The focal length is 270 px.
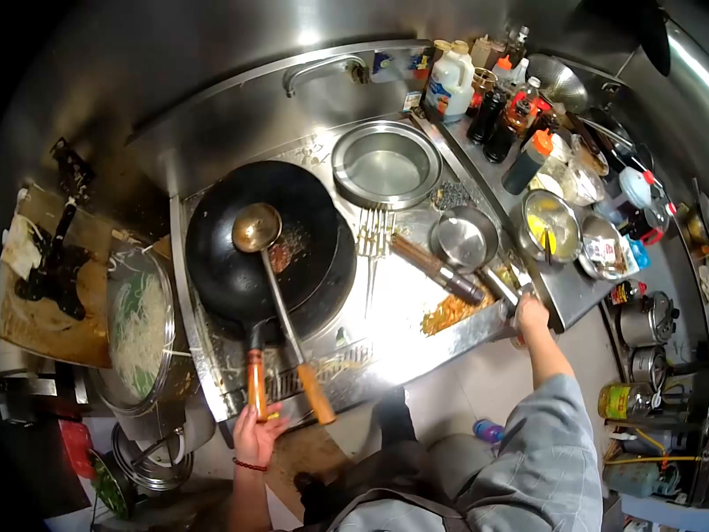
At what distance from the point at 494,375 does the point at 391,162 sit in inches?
51.87

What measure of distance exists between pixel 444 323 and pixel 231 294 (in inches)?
19.38

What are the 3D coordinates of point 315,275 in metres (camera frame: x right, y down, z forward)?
(-0.083, 0.021, 0.582)

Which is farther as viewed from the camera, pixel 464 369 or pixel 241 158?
pixel 464 369

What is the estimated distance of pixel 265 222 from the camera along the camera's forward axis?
64.8 centimetres

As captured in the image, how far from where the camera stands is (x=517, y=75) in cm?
67.2

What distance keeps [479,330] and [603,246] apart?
48.5 cm

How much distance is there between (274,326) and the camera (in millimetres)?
564

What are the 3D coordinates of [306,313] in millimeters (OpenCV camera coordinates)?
(-104, 100, 573)

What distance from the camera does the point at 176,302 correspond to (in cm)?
64.3

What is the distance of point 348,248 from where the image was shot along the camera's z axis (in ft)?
2.096

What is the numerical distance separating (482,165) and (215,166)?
2.849 ft

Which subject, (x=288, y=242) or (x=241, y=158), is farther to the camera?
(x=241, y=158)

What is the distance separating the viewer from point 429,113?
799 mm

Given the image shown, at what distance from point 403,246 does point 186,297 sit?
593 mm

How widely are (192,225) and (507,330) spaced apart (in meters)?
0.811

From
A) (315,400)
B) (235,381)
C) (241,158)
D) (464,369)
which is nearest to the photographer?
(315,400)

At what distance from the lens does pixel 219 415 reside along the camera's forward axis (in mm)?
547

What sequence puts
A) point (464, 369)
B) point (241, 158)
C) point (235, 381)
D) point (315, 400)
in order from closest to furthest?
point (315, 400) → point (235, 381) → point (241, 158) → point (464, 369)

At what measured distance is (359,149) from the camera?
3.052 feet

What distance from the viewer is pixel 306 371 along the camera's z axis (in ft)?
1.431

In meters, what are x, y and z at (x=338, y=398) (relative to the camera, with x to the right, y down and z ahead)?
(-0.041, 0.284, 0.544)

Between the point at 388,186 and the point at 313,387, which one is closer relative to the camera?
the point at 313,387
